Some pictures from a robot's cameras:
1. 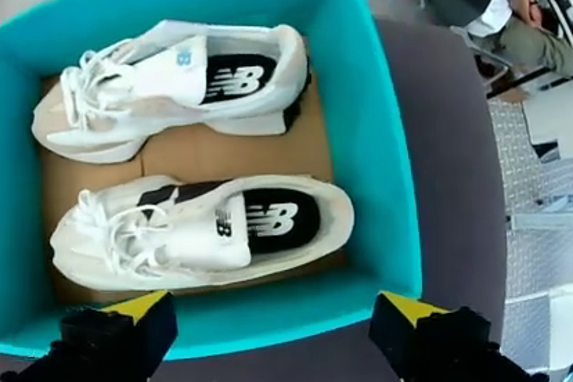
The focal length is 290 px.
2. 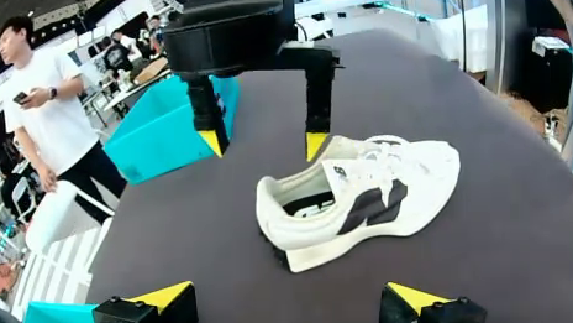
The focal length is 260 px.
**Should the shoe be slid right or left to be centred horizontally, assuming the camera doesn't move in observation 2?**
left

